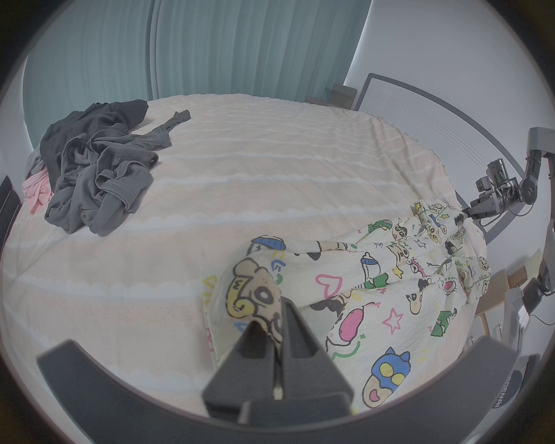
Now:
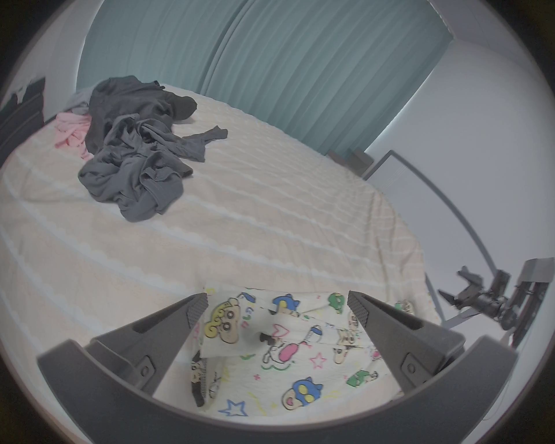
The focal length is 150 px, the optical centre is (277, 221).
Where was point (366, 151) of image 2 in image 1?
[345, 84]
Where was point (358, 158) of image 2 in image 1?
[340, 93]
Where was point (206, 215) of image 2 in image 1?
[185, 191]
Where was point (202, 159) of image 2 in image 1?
[168, 144]
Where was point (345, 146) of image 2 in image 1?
[321, 87]
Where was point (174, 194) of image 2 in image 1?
[141, 184]
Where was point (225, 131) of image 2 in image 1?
[187, 112]
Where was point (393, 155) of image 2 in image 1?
[374, 77]
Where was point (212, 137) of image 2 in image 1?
[174, 122]
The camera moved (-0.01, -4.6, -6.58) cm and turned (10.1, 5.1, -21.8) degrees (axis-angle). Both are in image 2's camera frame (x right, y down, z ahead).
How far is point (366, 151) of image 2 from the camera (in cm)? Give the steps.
In image 1: (345, 84)
Lens distortion: too large to triangulate
Estimated depth ≈ 147.0 cm
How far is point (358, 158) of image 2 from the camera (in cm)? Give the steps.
In image 1: (340, 93)
Lens distortion: too large to triangulate
Estimated depth ≈ 142.6 cm
